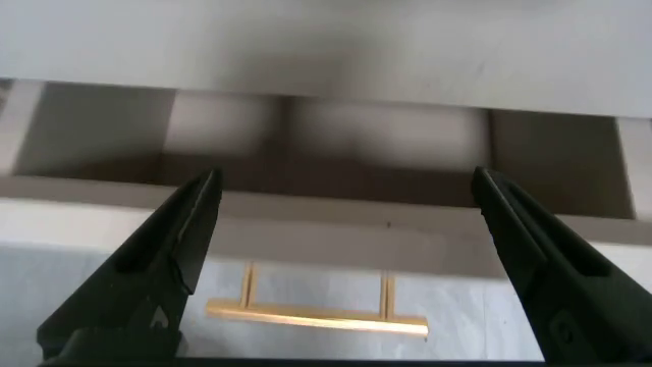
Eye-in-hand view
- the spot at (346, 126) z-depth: 31.0 centimetres
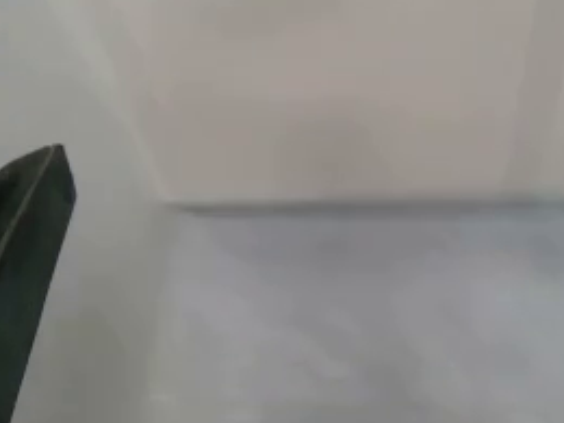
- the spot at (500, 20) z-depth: 58.2 centimetres
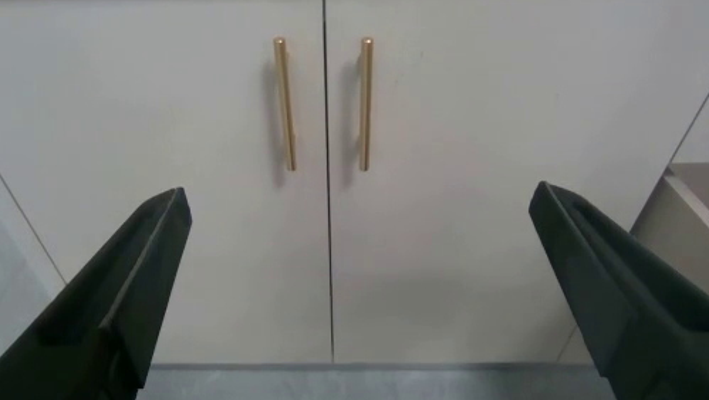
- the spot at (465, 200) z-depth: 56.3 centimetres
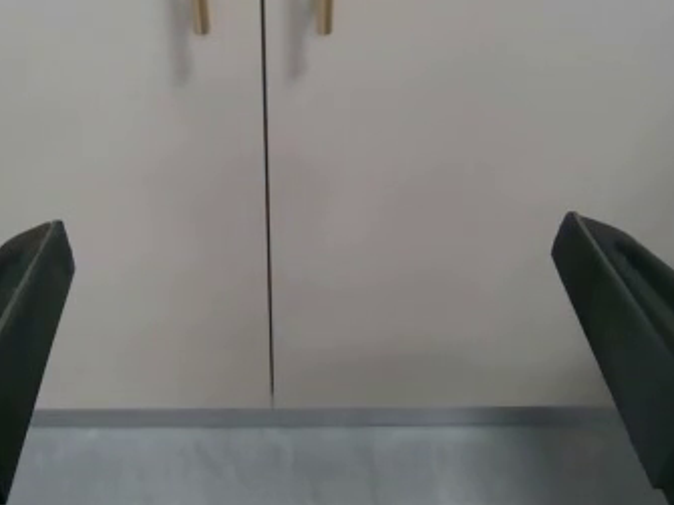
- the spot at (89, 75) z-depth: 43.6 centimetres
